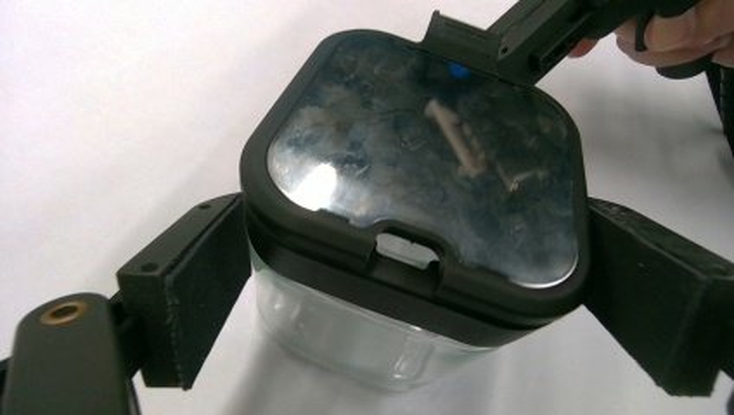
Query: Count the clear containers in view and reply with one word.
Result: One
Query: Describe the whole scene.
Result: A clear container with a shiny, black-rimmed lid sits on a plain white surface between two black gripper fingers. Another black device reaches in from the upper right, where part of a person's hand can be seen. The lid's glossy panel shows blurry reflections and a bright glare.
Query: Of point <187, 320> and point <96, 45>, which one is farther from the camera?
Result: point <96, 45>
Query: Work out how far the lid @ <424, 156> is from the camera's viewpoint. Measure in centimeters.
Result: roughly 7.4cm
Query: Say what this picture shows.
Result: It shows a clear container with a reflective, black-edged lid between black gripper fingers on a white surface.
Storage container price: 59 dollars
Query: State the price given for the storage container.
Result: 59 dollars
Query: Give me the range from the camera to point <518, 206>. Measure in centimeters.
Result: roughly 7.1cm
